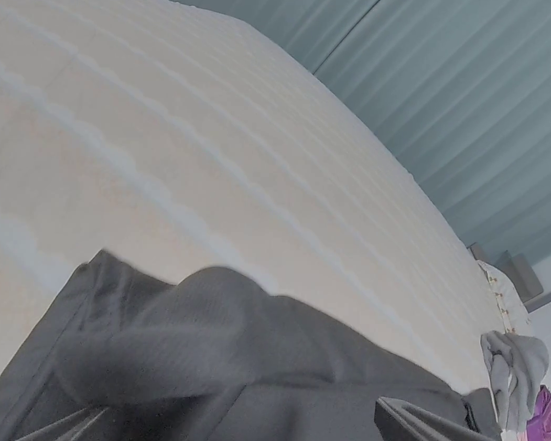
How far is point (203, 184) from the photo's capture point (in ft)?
0.610

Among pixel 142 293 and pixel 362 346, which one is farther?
pixel 362 346

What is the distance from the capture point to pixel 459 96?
1134 millimetres

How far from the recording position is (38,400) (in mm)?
55

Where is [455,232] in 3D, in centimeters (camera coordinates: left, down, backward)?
(-105.8, 3.1, -145.5)

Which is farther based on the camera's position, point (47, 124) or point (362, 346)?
point (362, 346)

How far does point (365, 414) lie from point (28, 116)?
11.06 inches

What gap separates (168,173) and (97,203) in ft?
0.184

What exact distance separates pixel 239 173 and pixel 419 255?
0.363m

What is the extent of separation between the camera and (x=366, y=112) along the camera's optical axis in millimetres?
1307

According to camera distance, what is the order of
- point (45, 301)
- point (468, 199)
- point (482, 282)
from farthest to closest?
point (468, 199)
point (482, 282)
point (45, 301)

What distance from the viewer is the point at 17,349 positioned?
0.211 ft

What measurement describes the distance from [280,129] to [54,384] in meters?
0.342

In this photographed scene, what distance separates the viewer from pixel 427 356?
0.252m

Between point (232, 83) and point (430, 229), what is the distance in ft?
1.912

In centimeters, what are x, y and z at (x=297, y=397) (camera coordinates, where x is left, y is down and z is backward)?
(-1.3, 8.8, -11.9)

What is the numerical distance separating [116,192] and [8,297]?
7.9 cm

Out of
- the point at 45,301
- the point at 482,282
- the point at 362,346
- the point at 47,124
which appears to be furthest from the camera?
the point at 482,282

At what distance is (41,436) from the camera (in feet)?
0.133

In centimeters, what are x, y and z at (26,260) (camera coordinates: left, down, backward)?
(10.3, 1.2, -8.5)

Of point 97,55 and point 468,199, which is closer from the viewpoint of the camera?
point 97,55

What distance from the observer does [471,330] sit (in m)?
0.446

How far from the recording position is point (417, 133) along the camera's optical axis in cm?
128.1
